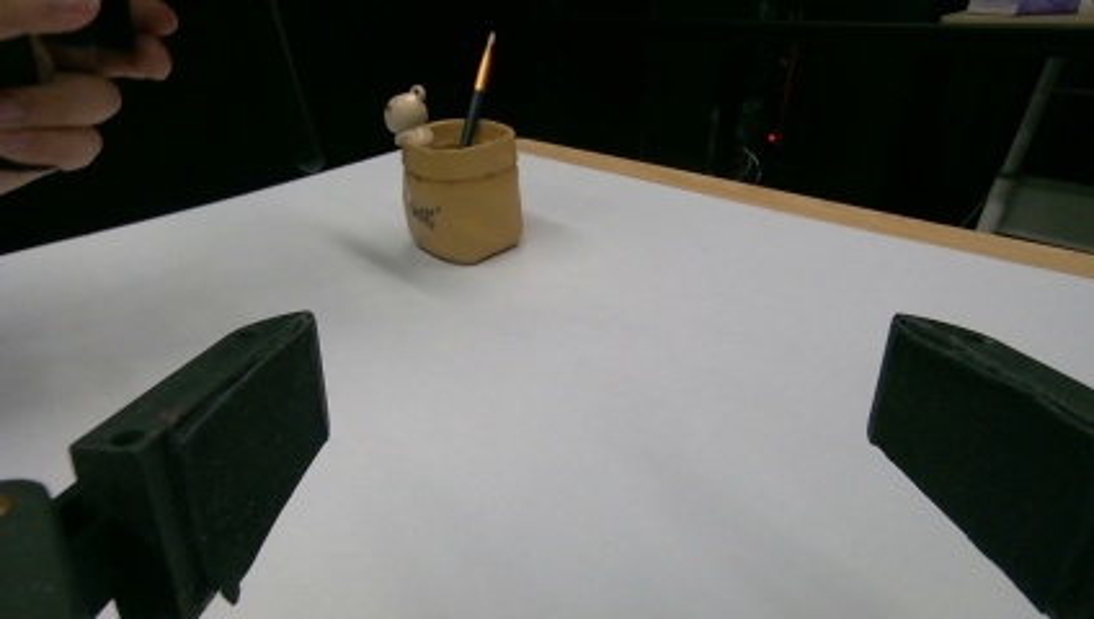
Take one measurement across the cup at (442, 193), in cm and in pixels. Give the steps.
Physical size ≈ 7.6 cm
Endpoints: (403, 197), (516, 186)
Apparent size = √((516 - 403)² + (197 - 186)²) = 114 px
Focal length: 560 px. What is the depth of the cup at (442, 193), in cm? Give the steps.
Depth = focal length × physical size / apparent size = 560 × 7.6 / 114 = 37.3 cm
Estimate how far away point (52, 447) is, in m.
0.236
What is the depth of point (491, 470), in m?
0.213
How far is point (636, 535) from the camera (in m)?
0.185
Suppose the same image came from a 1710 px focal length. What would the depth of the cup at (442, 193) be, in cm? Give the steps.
Depth = focal length × physical size / apparent size = 1710 × 7.6 / 114 = 114.0 cm
